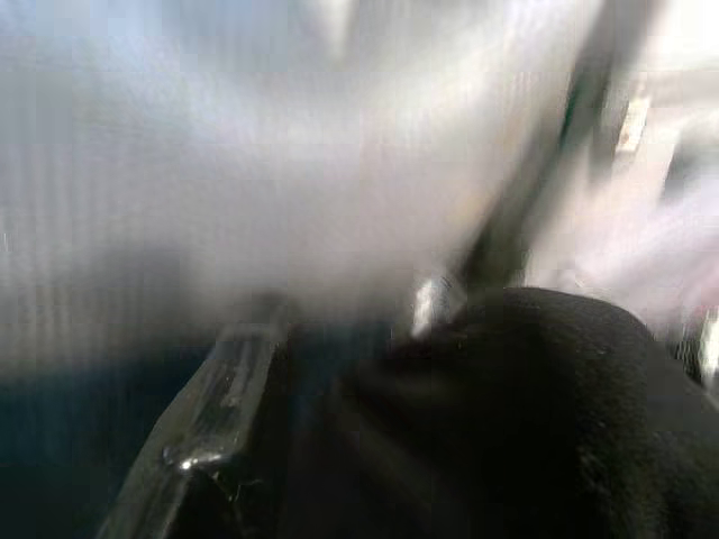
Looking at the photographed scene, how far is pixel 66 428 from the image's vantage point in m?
0.301

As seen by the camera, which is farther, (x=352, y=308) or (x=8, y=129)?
(x=352, y=308)

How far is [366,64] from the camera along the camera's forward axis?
0.875 feet

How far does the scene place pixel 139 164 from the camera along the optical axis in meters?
0.222

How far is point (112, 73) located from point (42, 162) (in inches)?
1.97

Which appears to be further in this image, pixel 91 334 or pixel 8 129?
pixel 91 334

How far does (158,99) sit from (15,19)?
0.185ft

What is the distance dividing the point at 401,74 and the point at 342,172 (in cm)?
7.2

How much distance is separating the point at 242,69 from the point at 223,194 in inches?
2.70

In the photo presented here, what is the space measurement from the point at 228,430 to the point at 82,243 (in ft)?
0.702

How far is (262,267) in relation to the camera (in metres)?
0.310

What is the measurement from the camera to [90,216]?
22.5cm

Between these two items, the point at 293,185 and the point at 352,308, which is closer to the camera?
the point at 293,185

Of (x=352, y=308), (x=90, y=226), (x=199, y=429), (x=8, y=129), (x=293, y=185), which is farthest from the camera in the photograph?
(x=352, y=308)

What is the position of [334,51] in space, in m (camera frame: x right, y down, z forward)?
(-0.017, -0.119, 0.249)

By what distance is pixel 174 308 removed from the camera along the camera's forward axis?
29.0 centimetres

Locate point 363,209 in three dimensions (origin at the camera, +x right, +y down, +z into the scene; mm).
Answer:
(-1, -43, 334)

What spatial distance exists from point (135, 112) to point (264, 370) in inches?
7.32

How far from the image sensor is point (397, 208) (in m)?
0.357

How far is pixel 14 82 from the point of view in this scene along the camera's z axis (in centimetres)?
17.6

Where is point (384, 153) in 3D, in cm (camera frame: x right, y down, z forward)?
(1.4, -7.9, 31.3)

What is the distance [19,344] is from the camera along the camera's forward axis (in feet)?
0.812

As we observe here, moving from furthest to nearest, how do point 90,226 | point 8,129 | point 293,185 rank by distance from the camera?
point 293,185, point 90,226, point 8,129
